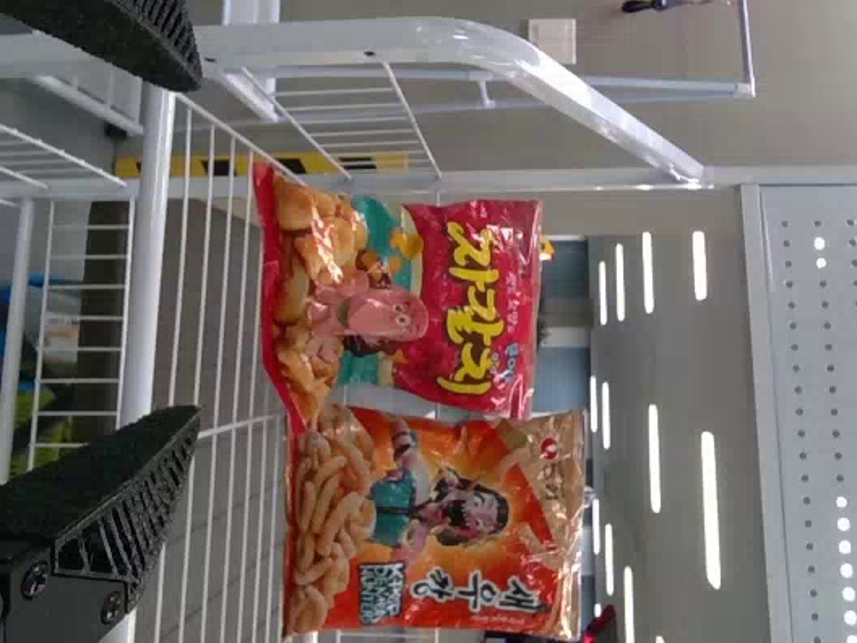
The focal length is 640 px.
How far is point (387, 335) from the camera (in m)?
0.41
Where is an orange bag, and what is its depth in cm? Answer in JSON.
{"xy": [427, 522], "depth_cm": 43.1}
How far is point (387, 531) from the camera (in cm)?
42.4
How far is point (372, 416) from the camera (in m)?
0.46
